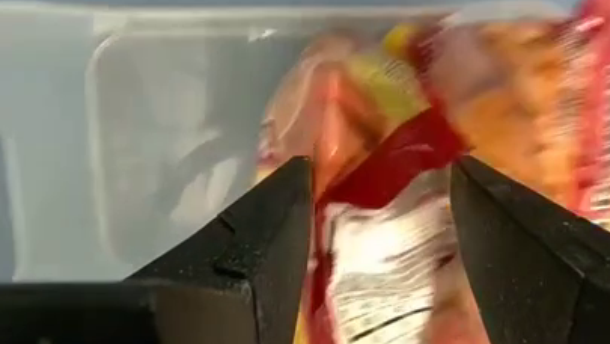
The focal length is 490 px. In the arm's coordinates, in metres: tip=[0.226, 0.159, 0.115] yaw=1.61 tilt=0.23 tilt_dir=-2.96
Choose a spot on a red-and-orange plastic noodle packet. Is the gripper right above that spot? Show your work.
Red-and-orange plastic noodle packet: pixel (470, 116)
Going straight down, the gripper lands at: (388, 169)
Offset right in the picture ≈ 0.023 m
Offset up in the picture ≈ 0.010 m
Picture right, in the arm's axes = (cos(yaw), sin(yaw)) = (cos(1.61), sin(1.61)) = (-0.039, 0.999)
Picture up, in the arm's axes = (-sin(yaw), cos(yaw)) = (-0.999, -0.039)
Move = offset right * picture right + offset up * picture up = 0.023 * (-0.039, 0.999) + 0.010 * (-0.999, -0.039) = (-0.011, 0.023) m
Goal = tip + move = (0.226, 0.159) + (-0.011, 0.023) = (0.215, 0.182) m
Length of the move = sqrt((-0.011)^2 + 0.023^2) = 0.025 m
Lined up (within 0.02 m)? 0.025 >= 0.02, so no
